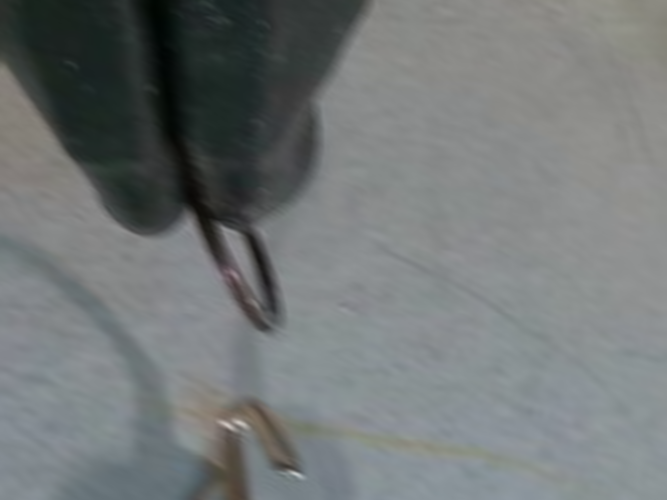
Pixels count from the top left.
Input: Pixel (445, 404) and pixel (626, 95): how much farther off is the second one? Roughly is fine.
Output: 0.09 m.
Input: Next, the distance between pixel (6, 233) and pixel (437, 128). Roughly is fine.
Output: 0.12 m.
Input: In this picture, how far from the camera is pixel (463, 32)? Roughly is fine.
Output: 0.23 m.
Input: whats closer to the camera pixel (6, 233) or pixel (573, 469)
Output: Pixel (6, 233).
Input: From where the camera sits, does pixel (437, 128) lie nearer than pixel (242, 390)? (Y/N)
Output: N.
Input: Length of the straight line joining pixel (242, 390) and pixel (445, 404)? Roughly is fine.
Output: 0.05 m.
